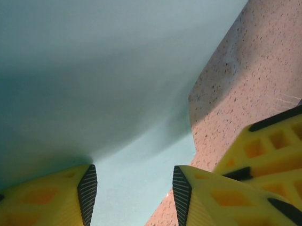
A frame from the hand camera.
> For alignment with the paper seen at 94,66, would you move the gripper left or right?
Left, as far as I can tell.
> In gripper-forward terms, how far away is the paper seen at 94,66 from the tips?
0.8 cm along the approach axis.
